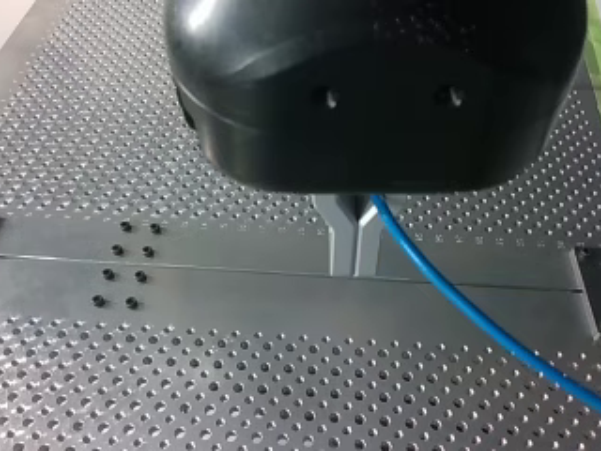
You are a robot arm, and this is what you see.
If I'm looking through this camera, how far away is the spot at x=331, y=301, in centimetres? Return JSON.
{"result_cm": 52.5}
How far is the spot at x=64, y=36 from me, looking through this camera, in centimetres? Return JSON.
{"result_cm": 81.7}
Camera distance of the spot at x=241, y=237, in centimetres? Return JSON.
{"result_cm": 57.6}
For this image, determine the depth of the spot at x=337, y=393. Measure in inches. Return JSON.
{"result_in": 18.2}
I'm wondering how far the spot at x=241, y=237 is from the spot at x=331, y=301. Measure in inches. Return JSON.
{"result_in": 4.6}
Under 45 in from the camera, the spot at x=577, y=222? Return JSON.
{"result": true}
